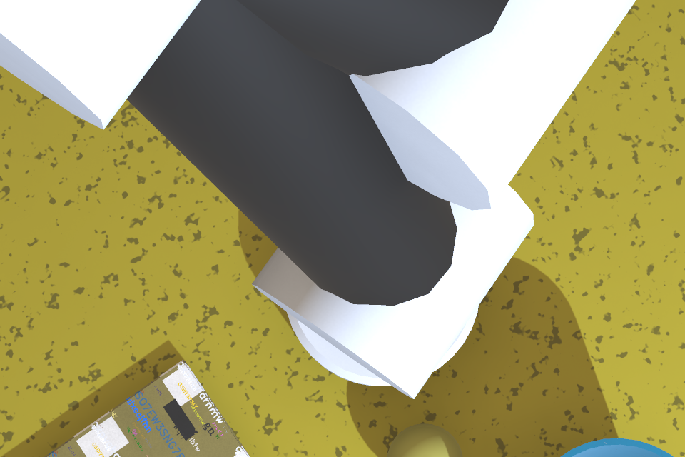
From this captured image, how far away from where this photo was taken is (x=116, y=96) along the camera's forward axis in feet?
0.631

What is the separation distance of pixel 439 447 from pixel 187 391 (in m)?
0.138

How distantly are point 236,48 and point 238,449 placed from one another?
1.324ft

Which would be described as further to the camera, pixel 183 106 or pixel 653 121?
pixel 653 121

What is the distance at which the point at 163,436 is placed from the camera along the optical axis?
23.87 inches

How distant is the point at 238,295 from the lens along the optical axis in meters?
0.627

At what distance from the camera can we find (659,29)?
2.127ft

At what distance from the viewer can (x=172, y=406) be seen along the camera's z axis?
0.608 meters

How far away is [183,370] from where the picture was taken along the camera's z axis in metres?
0.611

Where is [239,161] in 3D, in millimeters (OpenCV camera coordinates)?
(-26, -17, 283)

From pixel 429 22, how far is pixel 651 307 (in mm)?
406

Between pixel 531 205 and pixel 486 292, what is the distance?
0.191m

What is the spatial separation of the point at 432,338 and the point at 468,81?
17.1cm

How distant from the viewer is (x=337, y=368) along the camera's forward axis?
58.8 cm

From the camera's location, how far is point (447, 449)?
58.0 centimetres

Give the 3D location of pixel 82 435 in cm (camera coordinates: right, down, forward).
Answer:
(-13.9, 11.0, 60.6)

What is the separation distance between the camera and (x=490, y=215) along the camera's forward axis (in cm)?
42.7

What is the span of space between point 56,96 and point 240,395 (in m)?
0.427

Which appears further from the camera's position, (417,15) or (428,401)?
(428,401)

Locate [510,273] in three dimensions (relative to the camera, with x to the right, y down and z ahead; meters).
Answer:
(0.093, 0.025, 0.629)
